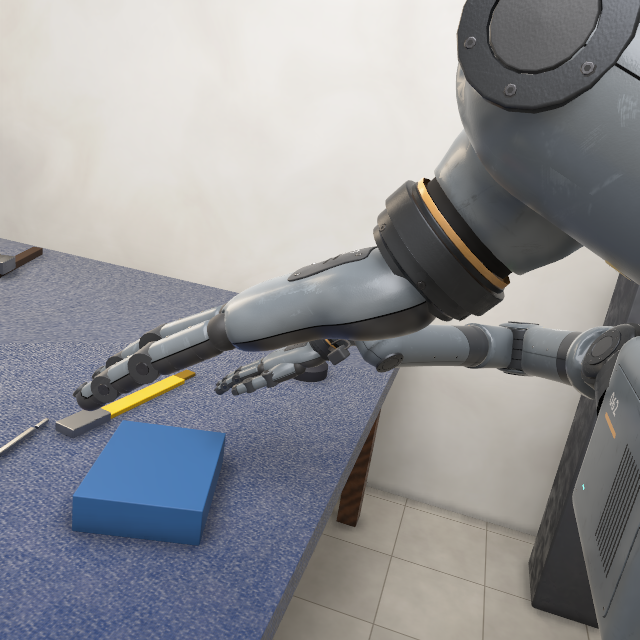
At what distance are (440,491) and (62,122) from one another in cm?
200.5

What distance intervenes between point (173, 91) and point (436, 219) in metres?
2.087

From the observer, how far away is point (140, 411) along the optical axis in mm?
1170

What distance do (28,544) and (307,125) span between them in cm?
156.8

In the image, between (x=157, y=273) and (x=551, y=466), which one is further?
(x=157, y=273)

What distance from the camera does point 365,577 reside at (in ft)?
5.931

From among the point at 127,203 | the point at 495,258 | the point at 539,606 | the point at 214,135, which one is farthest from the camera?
the point at 127,203

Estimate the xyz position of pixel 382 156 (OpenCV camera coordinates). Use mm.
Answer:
(207, -540, 1935)

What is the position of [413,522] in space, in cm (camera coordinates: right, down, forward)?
(33.6, 72.8, 210.4)

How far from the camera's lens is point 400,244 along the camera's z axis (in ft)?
0.769

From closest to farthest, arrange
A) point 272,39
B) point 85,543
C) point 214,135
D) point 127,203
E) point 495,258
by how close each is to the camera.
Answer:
point 495,258, point 85,543, point 272,39, point 214,135, point 127,203

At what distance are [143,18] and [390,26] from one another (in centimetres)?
87.5

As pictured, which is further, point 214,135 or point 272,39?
point 214,135

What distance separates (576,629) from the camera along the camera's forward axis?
5.684 feet

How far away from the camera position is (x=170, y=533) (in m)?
0.826

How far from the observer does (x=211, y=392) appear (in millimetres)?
1294

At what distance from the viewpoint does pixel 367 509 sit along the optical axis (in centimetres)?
213.7

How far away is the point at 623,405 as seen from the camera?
0.600 metres

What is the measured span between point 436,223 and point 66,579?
731 mm

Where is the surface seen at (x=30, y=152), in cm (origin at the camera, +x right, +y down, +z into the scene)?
(-114.5, -66.2, 231.6)

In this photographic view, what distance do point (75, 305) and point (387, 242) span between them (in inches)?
63.98

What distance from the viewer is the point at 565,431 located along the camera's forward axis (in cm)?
200.0

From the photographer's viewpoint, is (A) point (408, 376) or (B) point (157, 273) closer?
(A) point (408, 376)
